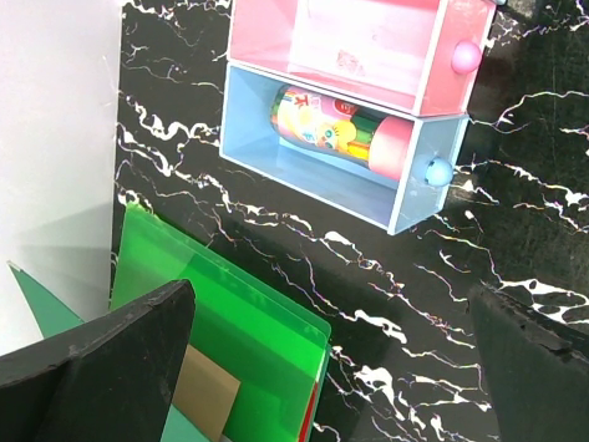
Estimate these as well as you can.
**Question:** Between the surface at (568, 97) and the pink bin located at (348, 31), which is nearer the lens? Use a full sentence.
**Answer:** Of the pink bin located at (348, 31) and the surface at (568, 97), nearest the camera position is the surface at (568, 97).

**Question:** Between the surface at (142, 212) and the light blue bin located at (254, 120), which is nearer the lens? Use a full sentence.
**Answer:** Of the light blue bin located at (254, 120) and the surface at (142, 212), nearest the camera position is the light blue bin located at (254, 120).

**Question:** Between the colourful cylinder located at (335, 131) and the surface at (101, 311), which is nearer the lens? Use a full sentence.
**Answer:** Of the surface at (101, 311) and the colourful cylinder located at (335, 131), nearest the camera position is the colourful cylinder located at (335, 131).

**Question:** Between the surface at (290, 308) and the surface at (430, 8), which is nearer the lens? Use a full sentence.
**Answer:** Of the surface at (430, 8) and the surface at (290, 308), nearest the camera position is the surface at (430, 8).

